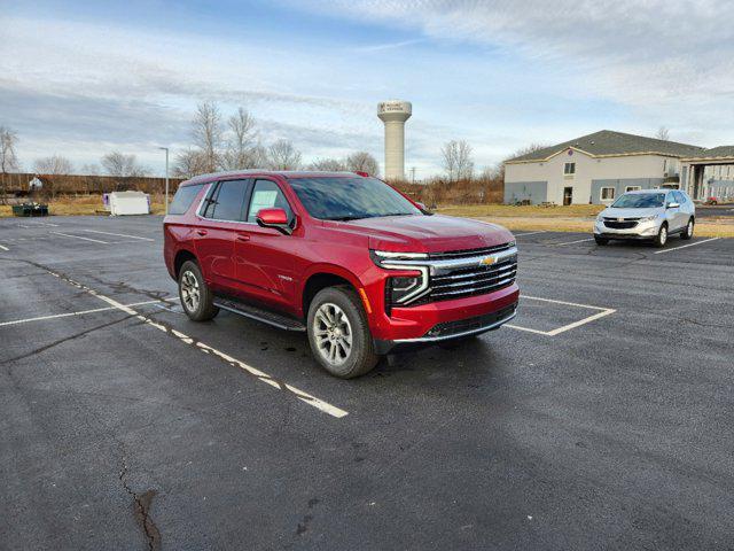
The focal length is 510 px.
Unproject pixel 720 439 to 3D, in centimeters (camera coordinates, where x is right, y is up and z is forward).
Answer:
(254, -117, 369)

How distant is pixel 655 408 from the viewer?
13.9 feet

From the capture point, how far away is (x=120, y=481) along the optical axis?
3.25 m

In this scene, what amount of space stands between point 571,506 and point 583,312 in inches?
202

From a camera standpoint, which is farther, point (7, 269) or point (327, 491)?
point (7, 269)

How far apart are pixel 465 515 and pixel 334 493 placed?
30.9 inches

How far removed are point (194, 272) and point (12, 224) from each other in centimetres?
3474

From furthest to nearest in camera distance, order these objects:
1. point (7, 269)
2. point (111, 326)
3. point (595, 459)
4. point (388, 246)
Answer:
1. point (7, 269)
2. point (111, 326)
3. point (388, 246)
4. point (595, 459)

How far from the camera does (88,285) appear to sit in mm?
10414

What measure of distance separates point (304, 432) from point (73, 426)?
6.02 feet

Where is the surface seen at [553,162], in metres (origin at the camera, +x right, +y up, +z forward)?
(23.41, 14.19, 64.44)

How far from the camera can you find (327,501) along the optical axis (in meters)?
3.02

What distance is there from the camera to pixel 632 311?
25.1 feet

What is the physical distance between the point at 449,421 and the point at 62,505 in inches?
104

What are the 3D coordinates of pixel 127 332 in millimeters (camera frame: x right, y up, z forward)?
(-3152, -748, 6762)

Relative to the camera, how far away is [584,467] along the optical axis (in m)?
3.34

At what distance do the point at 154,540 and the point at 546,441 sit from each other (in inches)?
103

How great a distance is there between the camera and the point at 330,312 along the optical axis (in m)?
4.90

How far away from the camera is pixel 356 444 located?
369 centimetres

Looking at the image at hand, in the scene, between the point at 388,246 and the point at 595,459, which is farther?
the point at 388,246

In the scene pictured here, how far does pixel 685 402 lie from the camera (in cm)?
434

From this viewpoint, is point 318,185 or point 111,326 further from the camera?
point 111,326

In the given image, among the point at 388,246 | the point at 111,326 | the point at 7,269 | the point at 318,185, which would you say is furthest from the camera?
the point at 7,269
